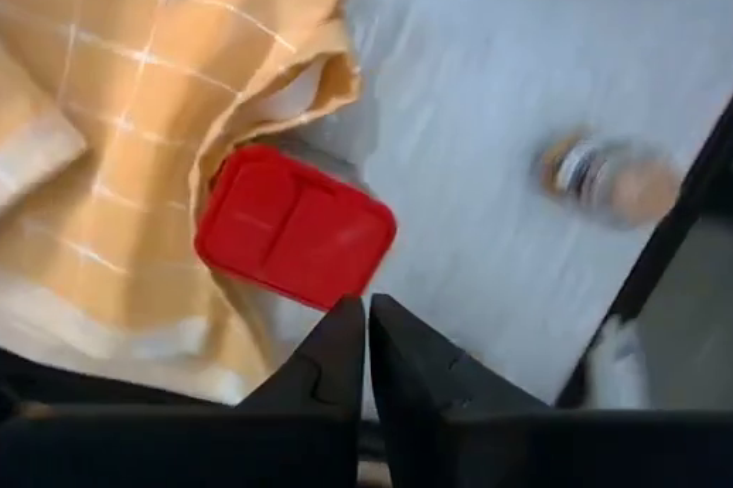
To center the boxy red-lidded tin @ (297,232) on the tool axis, the gripper moves 2.0cm left and 0.4cm up.
Compared with the fingertips, the tan checked cloth @ (79,285) sits off to the side by 12.7cm left.
The forward offset of the boxy red-lidded tin @ (297,232) from the gripper's fingertips along the gripper's axis is 5.0cm.
